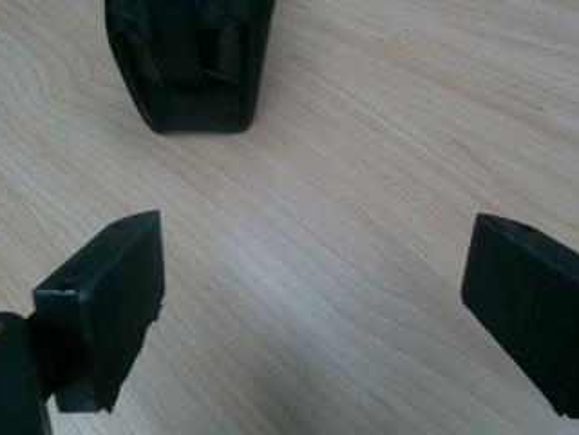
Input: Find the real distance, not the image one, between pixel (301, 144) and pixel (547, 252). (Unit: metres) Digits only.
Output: 0.144
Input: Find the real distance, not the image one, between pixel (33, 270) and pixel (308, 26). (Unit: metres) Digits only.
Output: 0.233
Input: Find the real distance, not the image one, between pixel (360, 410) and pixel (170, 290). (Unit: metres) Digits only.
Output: 0.084
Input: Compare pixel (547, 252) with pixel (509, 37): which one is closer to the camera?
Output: pixel (547, 252)
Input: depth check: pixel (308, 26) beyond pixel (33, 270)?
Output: Yes.
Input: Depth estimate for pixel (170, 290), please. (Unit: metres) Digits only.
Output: 0.156
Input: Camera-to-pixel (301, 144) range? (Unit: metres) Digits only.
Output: 0.208
